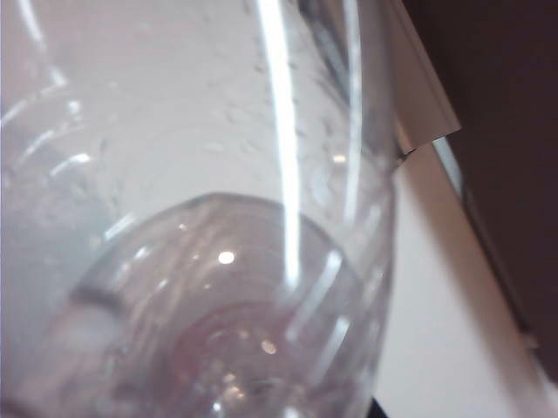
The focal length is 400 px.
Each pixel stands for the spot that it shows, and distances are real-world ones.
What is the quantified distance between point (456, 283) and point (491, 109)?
0.199m

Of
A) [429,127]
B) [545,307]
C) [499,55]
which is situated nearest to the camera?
[499,55]

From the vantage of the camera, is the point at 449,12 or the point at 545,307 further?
the point at 545,307

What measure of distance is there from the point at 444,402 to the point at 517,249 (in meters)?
0.230

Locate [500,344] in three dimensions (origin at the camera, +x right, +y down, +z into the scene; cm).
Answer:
(27.2, 17.2, 50.0)

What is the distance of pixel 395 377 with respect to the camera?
33.6 cm

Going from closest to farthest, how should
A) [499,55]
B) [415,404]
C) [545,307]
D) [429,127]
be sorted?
1. [415,404]
2. [499,55]
3. [429,127]
4. [545,307]

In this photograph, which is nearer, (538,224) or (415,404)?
(415,404)

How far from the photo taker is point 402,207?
16.49 inches

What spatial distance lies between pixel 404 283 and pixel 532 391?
12.61 inches

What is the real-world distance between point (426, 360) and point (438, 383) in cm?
2.7

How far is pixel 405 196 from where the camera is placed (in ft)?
1.410

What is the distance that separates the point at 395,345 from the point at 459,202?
25.5cm

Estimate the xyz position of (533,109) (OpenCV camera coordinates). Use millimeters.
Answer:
(259, -103, 414)

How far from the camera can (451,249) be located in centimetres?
47.1

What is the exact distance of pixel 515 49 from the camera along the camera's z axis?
0.400 metres

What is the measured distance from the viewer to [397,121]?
0.469 metres

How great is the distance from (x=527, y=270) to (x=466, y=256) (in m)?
0.085

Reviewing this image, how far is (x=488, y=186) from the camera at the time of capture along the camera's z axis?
483 mm

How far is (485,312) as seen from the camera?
493 millimetres

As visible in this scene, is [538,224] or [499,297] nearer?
[538,224]

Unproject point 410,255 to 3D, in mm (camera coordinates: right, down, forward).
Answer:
(128, 49, 403)

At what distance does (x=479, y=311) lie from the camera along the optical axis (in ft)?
1.578
